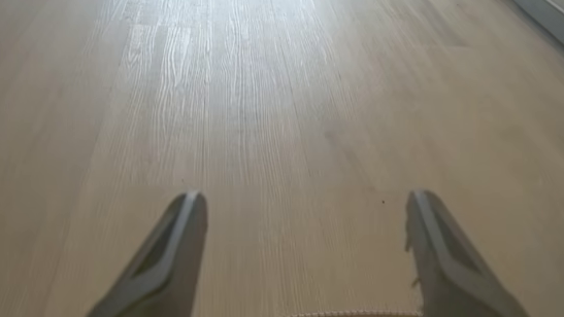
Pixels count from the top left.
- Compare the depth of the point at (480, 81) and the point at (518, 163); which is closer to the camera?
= point at (518, 163)
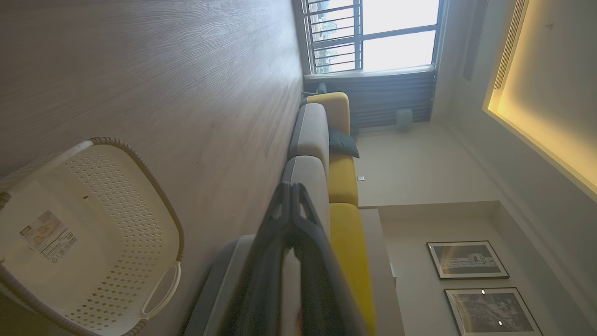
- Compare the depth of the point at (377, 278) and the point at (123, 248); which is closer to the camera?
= point at (123, 248)
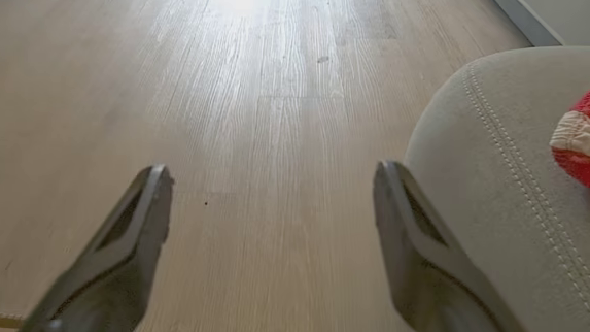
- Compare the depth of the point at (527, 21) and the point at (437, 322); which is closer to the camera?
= point at (437, 322)
